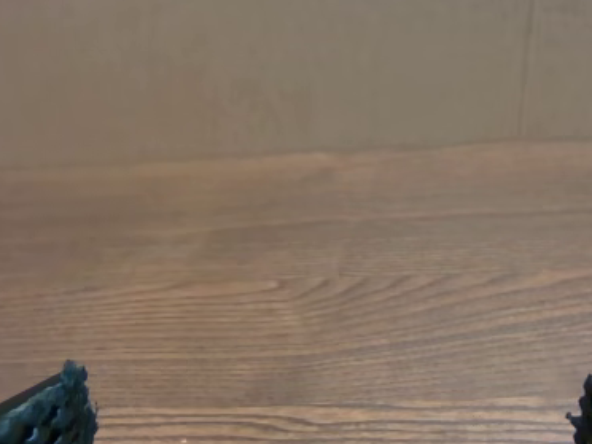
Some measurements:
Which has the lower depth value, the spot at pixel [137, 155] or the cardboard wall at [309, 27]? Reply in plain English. From the camera's viewpoint, the closer of the spot at pixel [137, 155] and the cardboard wall at [309, 27] is the cardboard wall at [309, 27].
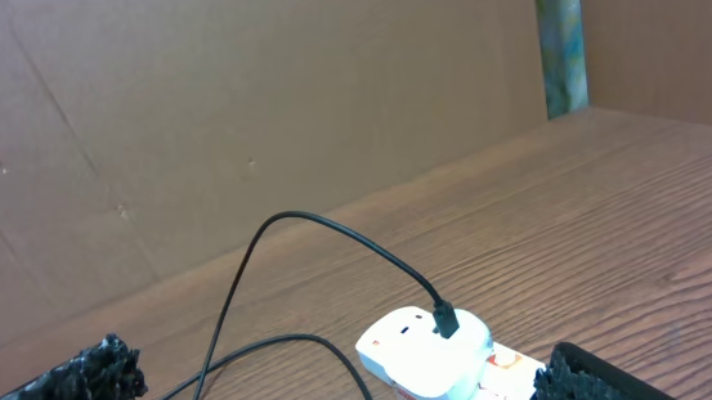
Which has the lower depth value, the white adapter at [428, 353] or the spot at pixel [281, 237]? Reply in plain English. From the camera's viewpoint, the closer of the white adapter at [428, 353] and the spot at pixel [281, 237] is the white adapter at [428, 353].
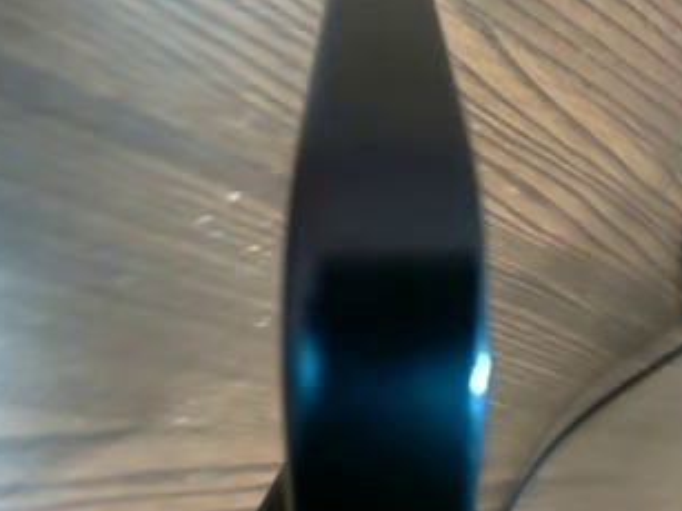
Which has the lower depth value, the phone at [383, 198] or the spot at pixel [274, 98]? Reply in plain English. From the camera's viewpoint, the closer of the phone at [383, 198] and the spot at pixel [274, 98] is the phone at [383, 198].
